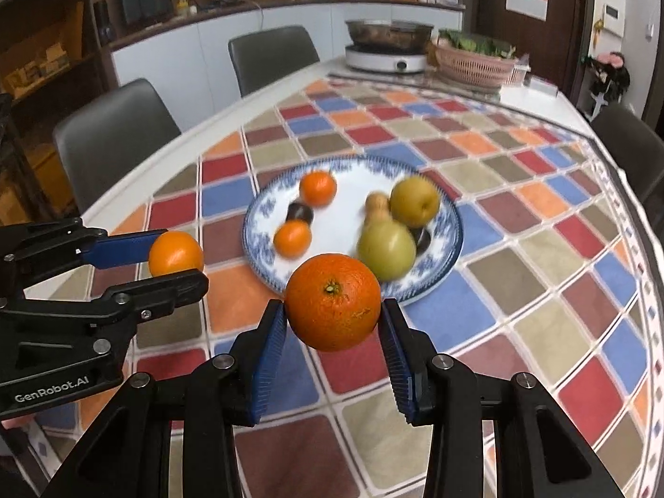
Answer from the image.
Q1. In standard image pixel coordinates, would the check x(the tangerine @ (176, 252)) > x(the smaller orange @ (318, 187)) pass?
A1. no

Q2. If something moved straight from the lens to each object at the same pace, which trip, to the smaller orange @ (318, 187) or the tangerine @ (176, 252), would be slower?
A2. the smaller orange

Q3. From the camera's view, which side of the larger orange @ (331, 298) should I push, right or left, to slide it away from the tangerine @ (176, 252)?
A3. left

